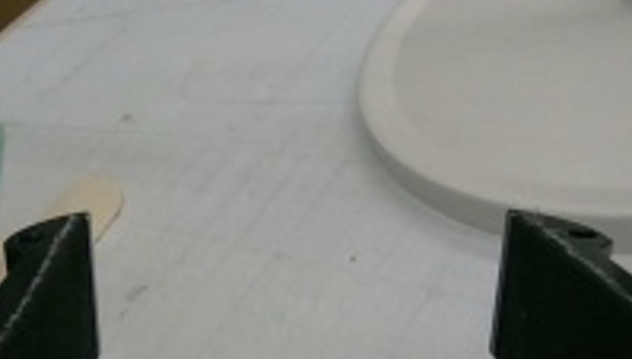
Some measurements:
Between the spot at <204, 328> and the spot at <316, 173>, the object deeper in the scene is the spot at <316, 173>.
The spot at <497, 115> and the spot at <119, 287> are 14.5 centimetres apart.
When the spot at <477, 284> and the spot at <497, 115> are compared by camera distance, the farther is the spot at <497, 115>.
The spot at <119, 287> has a depth from the camera of 25.2 centimetres.
The distance from the camera to the spot at <617, 20> is 23.8 centimetres.
